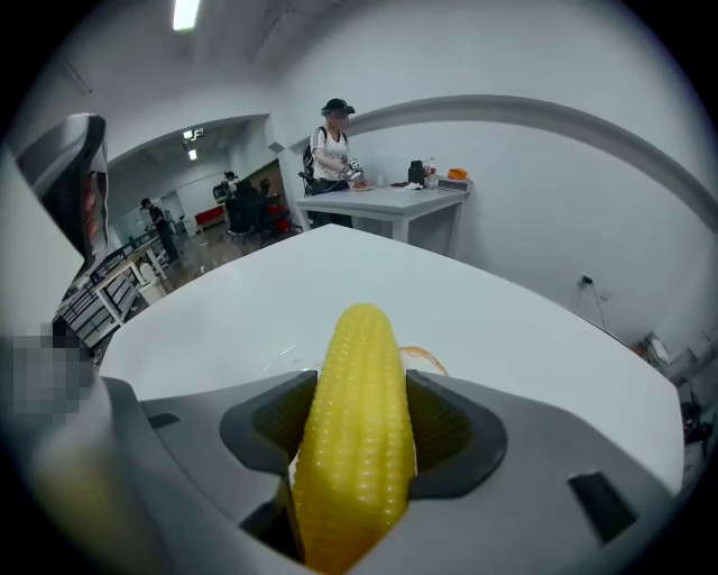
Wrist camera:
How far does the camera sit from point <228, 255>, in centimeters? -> That's 246.9 centimeters.
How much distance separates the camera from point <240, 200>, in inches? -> 81.3 inches or so.
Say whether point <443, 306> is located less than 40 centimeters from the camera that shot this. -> yes
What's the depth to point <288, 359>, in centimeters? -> Looks like 14.4 centimeters.
